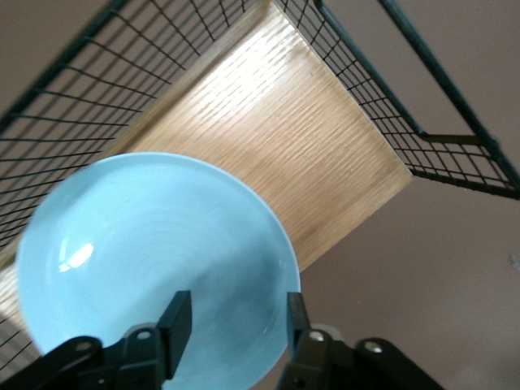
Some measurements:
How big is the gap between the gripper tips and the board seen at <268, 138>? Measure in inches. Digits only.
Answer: 4.2
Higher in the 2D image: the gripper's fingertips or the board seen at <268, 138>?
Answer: the board seen at <268, 138>
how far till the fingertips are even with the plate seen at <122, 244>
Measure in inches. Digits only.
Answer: 2.2
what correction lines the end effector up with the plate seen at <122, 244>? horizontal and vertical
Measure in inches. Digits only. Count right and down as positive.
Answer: [-3.3, -0.8]
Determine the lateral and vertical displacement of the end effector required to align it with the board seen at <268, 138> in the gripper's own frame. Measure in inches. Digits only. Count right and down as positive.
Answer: [0.6, -3.6]
